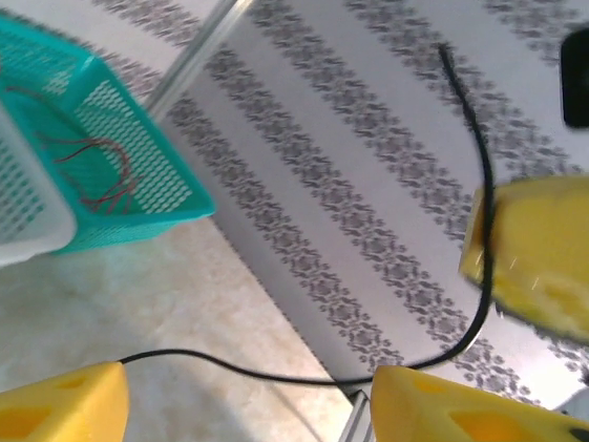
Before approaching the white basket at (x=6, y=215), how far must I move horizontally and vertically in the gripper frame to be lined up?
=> Left by 231 millimetres, down by 84 millimetres
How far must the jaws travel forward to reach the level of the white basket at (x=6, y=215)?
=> Roughly 288 millimetres
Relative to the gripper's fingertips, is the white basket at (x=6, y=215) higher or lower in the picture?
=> Higher
